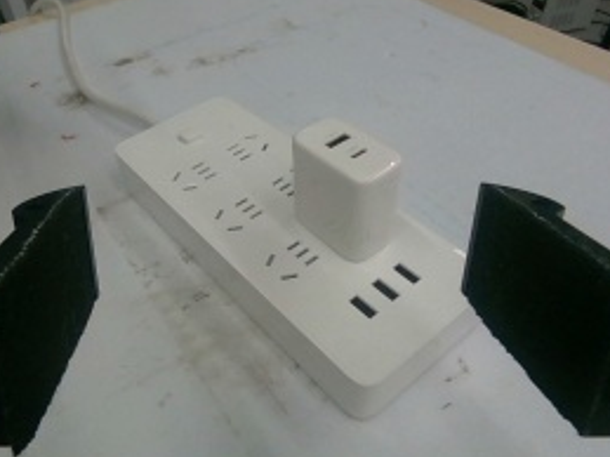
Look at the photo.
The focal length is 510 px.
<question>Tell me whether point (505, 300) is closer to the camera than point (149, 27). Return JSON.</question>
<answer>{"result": true}</answer>
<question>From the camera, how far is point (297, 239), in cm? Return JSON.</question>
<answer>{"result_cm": 25.3}</answer>
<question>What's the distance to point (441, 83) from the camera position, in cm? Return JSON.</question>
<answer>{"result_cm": 41.1}</answer>
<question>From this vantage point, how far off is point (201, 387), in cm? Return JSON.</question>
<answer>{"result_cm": 22.8}</answer>
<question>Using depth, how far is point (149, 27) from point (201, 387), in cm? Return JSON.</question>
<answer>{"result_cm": 39.7}</answer>
